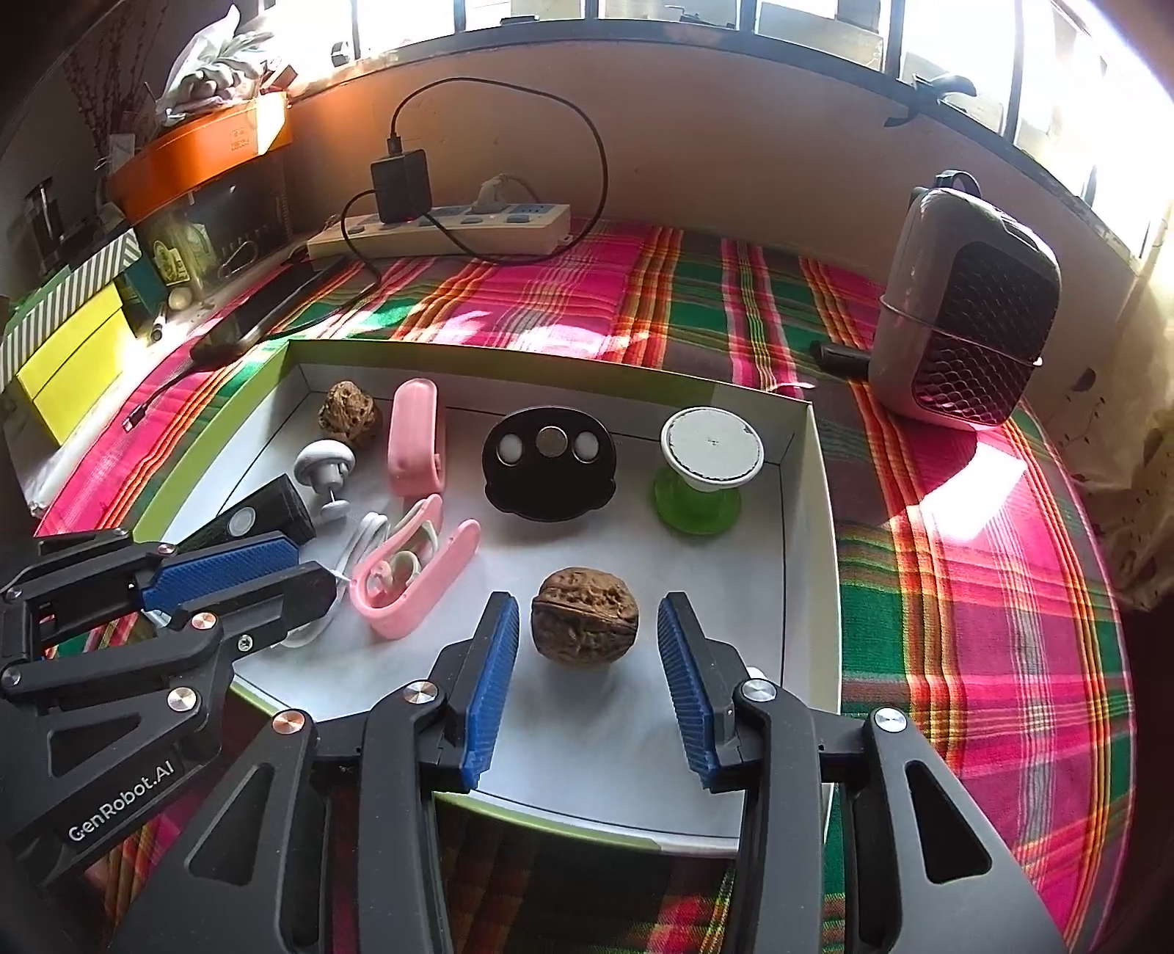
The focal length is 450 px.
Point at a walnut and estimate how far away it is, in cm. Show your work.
Location: (585, 614)
Opposite edges: (531, 616), (637, 616)
Size in pixels = 637 - 531 = 106 px
True size ≈ 2.9 cm
Depth = focal length × true size / size in pixels = 450 × 2.9 / 106 = 12.3 cm
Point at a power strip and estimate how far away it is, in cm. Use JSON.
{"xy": [523, 227], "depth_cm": 30.5}
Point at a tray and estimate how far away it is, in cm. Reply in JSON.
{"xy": [588, 756], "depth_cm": 11.1}
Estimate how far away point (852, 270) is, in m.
0.353
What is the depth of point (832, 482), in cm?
17.7
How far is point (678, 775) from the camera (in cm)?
10.7
